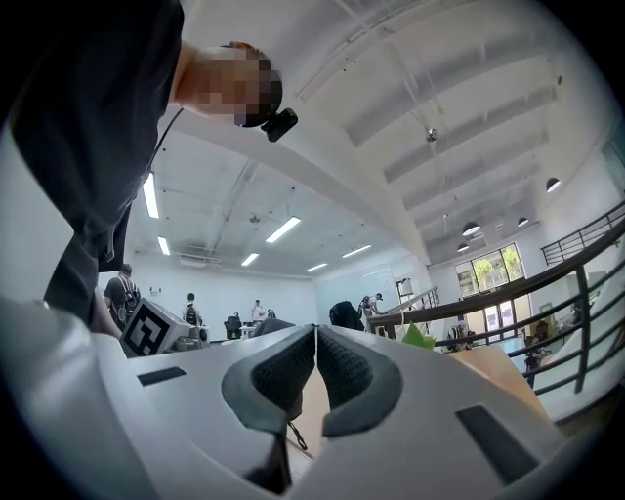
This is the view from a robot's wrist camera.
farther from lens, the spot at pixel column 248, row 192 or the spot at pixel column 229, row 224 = spot at pixel column 229, row 224
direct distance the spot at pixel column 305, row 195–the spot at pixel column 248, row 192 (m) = 1.26
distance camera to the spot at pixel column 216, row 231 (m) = 3.67
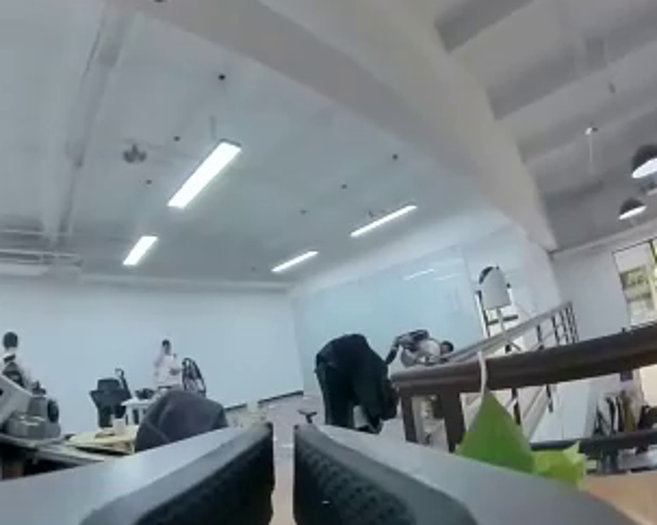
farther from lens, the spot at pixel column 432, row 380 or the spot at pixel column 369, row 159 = spot at pixel column 369, row 159
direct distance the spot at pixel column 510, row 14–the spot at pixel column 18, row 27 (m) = 3.97
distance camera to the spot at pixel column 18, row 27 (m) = 1.33
